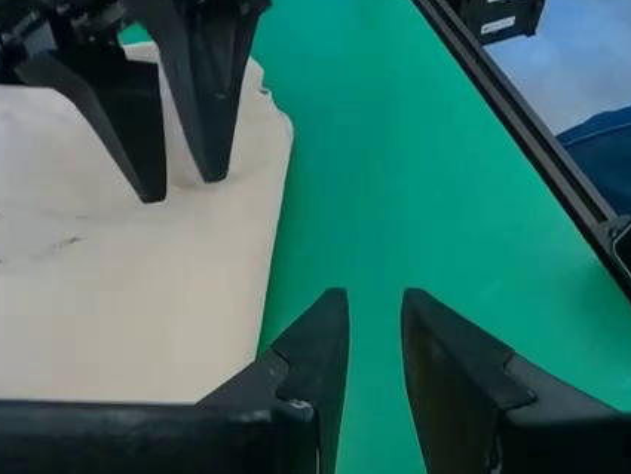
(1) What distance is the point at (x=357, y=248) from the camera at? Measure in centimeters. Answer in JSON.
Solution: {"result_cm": 28.3}
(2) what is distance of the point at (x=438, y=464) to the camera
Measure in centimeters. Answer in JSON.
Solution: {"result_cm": 8.0}
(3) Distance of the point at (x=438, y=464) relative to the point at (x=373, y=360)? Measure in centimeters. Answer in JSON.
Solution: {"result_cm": 17.0}
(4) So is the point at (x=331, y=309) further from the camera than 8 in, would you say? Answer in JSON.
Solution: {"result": false}
